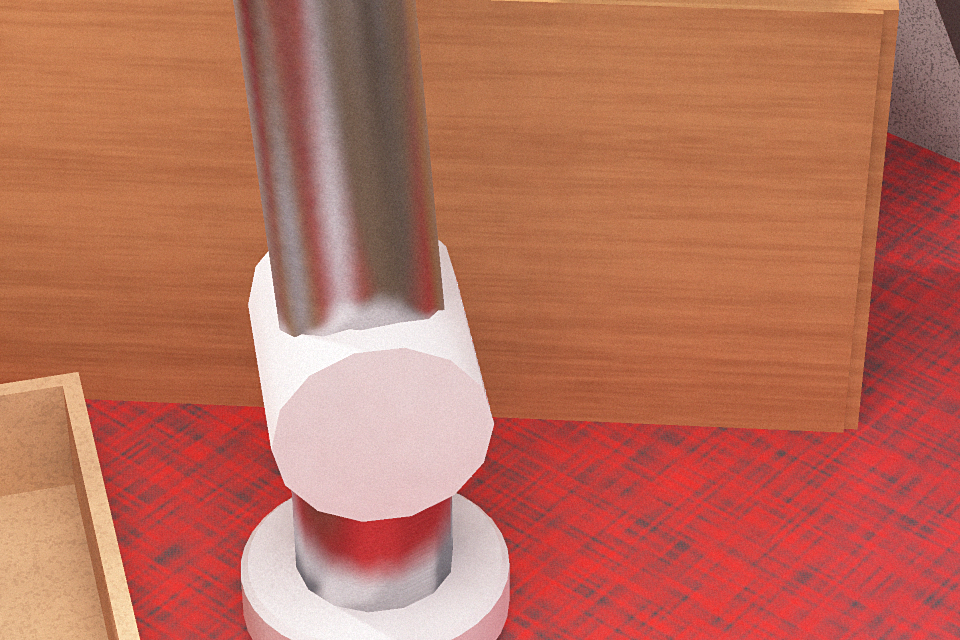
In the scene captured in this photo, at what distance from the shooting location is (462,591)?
1.492 meters

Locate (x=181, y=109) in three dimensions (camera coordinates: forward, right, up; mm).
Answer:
(1547, -163, 115)

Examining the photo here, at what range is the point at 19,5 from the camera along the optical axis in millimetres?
1514

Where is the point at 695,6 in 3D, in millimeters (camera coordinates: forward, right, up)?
(1484, 113, 165)

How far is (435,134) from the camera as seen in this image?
1.544 metres

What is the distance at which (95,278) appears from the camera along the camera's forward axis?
1.622 m

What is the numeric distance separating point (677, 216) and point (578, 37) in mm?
127

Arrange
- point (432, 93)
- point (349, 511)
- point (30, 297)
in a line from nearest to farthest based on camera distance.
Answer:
point (349, 511)
point (432, 93)
point (30, 297)

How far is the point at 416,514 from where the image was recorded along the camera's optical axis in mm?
1450

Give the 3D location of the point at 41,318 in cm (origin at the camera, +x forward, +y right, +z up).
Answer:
(164.3, -25.5, 0.1)

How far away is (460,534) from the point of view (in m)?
1.528

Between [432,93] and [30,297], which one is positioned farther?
[30,297]

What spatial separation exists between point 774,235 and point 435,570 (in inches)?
10.70

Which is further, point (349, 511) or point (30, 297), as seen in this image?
point (30, 297)

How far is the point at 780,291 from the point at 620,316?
92 mm

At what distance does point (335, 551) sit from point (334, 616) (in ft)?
0.130

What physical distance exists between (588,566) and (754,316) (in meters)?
0.174

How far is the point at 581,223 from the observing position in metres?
1.573

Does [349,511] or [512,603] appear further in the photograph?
[512,603]

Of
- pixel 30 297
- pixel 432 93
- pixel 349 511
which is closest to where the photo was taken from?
pixel 349 511

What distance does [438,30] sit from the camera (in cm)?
150.4

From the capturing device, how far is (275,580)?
1.500m

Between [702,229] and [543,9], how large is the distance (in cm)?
16.5
